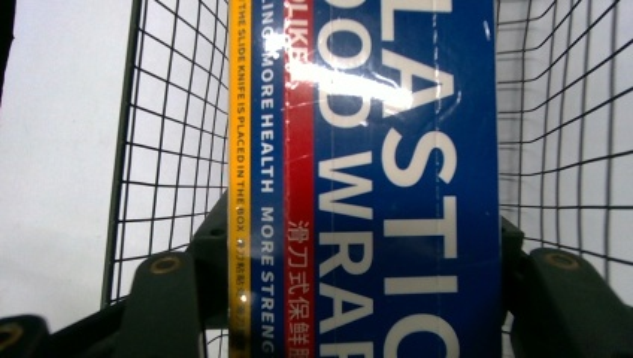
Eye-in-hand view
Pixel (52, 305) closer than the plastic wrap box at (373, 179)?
No.
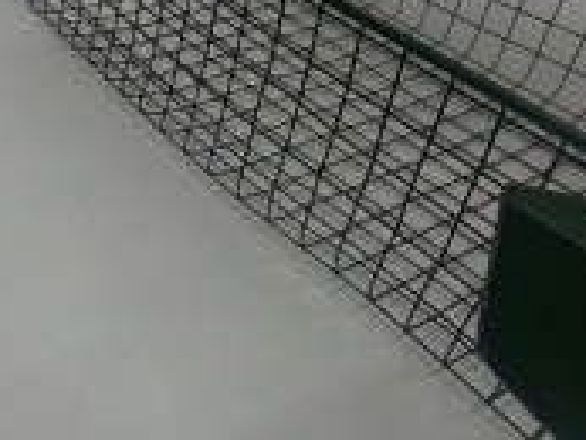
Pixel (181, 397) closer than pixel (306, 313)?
Yes.
